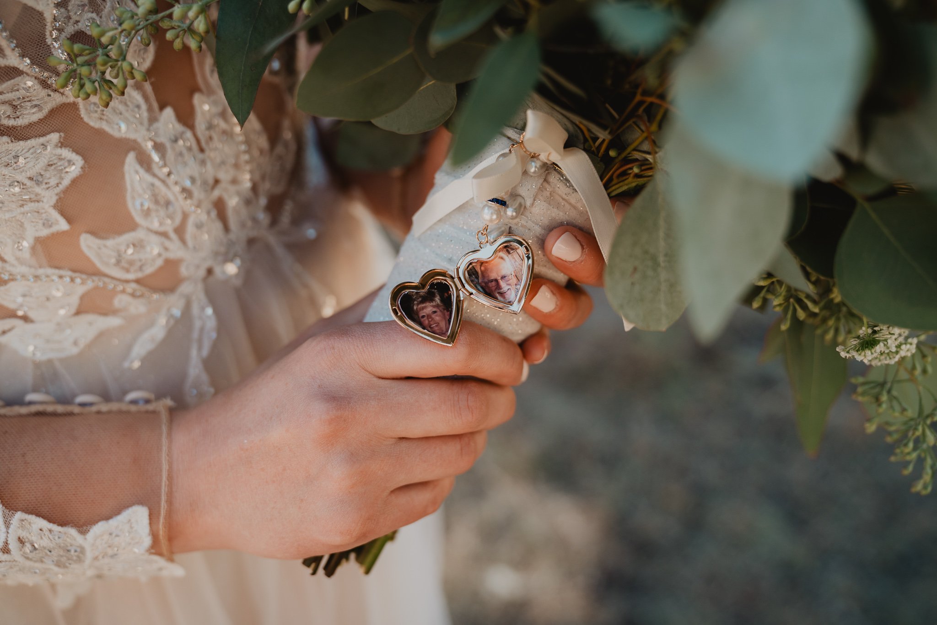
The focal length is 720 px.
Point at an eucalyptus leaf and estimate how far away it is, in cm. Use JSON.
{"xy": [719, 227], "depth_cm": 17.0}
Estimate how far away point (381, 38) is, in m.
0.242
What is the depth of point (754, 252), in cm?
16.9
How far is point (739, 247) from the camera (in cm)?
16.9
